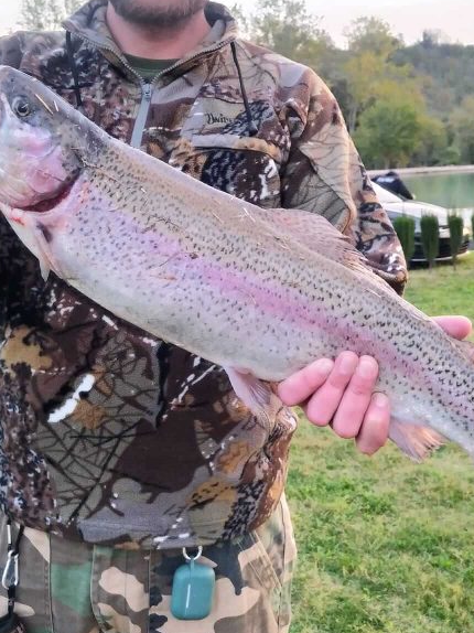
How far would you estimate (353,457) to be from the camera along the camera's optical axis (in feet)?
23.3

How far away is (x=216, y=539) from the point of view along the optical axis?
97.9 inches

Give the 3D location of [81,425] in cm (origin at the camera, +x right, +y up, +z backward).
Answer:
(-49, -33, -243)

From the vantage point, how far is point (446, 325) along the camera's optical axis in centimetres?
249

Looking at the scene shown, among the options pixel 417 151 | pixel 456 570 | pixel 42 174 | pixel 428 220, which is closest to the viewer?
pixel 42 174

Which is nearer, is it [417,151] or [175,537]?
[175,537]

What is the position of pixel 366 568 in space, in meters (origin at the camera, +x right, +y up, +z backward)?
(0.91, -1.74, -5.39)

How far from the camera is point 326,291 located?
2.33m

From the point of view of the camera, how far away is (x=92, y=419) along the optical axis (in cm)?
242

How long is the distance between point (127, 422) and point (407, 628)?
3.17 meters

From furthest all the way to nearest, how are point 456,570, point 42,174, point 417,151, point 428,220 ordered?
point 417,151, point 428,220, point 456,570, point 42,174

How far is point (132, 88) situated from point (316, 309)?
39.1 inches

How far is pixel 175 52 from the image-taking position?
8.31 ft

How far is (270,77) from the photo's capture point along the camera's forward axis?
254 centimetres

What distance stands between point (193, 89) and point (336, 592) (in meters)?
3.81

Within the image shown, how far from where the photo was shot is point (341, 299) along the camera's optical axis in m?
2.34

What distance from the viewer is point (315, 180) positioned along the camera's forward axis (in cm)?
256

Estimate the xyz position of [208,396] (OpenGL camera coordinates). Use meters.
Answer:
(-0.09, -0.25, -2.46)

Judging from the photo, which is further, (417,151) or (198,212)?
(417,151)

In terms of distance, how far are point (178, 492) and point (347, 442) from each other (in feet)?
17.2

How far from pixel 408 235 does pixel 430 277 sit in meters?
1.08

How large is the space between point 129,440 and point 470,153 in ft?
219
